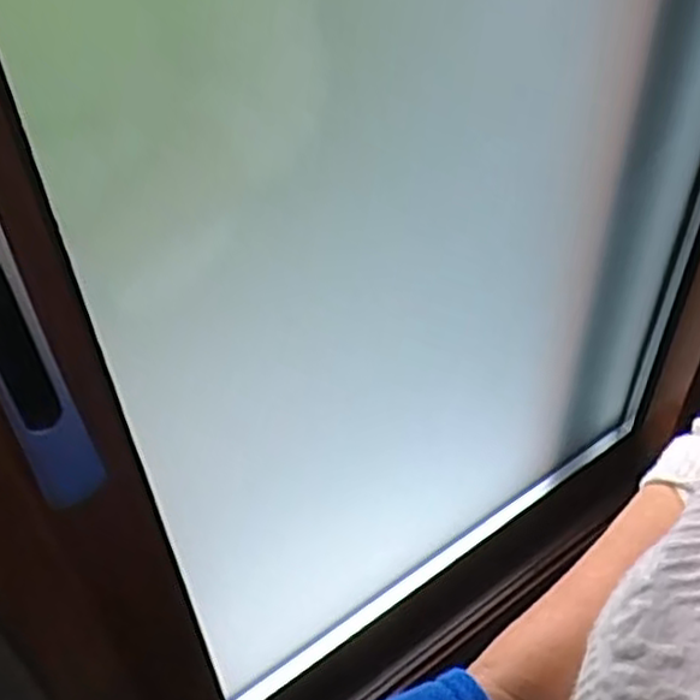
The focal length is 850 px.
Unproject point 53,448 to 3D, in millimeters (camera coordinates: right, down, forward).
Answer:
(-135, 47, 405)

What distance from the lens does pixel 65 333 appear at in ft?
1.23

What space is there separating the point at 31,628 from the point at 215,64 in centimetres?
40.8

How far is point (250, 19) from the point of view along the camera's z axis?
623 mm

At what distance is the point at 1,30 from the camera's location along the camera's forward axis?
64.7 centimetres

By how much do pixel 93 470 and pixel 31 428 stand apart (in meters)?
0.05

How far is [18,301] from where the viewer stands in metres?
0.35

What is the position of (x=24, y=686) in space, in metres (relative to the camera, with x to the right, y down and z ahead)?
(-0.156, 0.163, 0.410)

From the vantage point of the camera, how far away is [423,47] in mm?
631

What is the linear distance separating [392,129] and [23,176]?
45.1 centimetres

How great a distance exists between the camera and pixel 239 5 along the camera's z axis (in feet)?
2.01

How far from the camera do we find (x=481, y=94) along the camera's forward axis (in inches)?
26.19

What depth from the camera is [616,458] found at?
0.95 metres

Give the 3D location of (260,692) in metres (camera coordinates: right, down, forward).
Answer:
(-0.080, 0.309, 0.747)

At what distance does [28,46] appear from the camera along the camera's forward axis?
25.73 inches

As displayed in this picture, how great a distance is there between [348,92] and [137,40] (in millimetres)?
154

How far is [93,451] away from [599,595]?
25.1 cm
